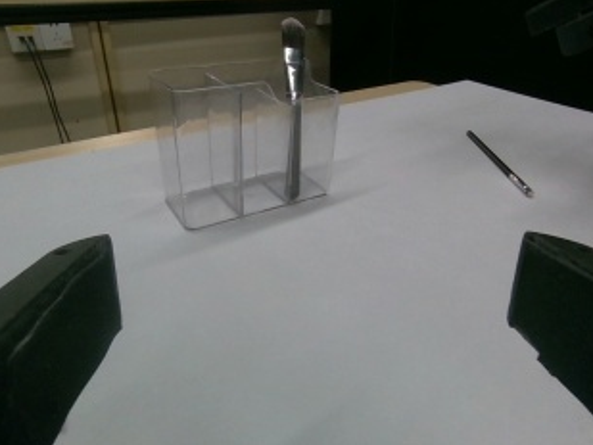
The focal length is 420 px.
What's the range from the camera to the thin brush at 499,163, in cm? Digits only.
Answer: 41.8
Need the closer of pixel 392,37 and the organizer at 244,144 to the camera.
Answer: organizer at 244,144
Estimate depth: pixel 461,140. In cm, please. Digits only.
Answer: 47.6
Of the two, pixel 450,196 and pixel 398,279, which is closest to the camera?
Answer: pixel 398,279
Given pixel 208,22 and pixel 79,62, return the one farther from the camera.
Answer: pixel 208,22
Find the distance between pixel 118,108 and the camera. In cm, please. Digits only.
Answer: 143.6
